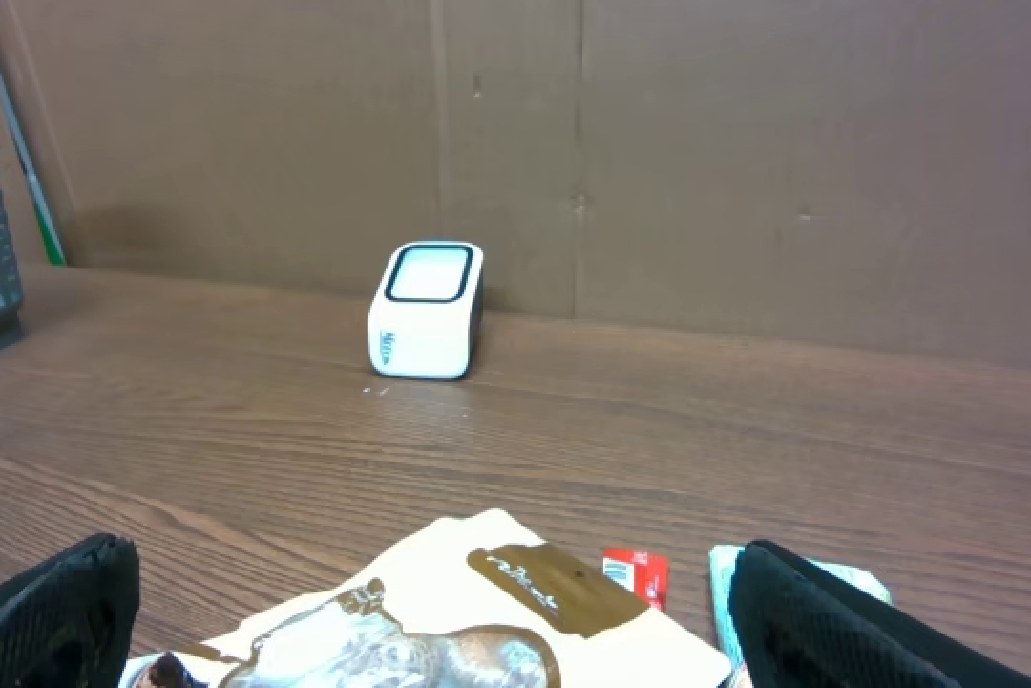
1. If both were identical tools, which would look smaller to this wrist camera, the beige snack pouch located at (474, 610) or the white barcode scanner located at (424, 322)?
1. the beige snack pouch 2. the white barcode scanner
2
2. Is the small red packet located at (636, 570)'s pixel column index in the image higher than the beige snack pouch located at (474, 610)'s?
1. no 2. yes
2
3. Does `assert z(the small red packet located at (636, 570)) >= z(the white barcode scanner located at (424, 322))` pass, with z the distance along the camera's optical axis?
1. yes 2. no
2
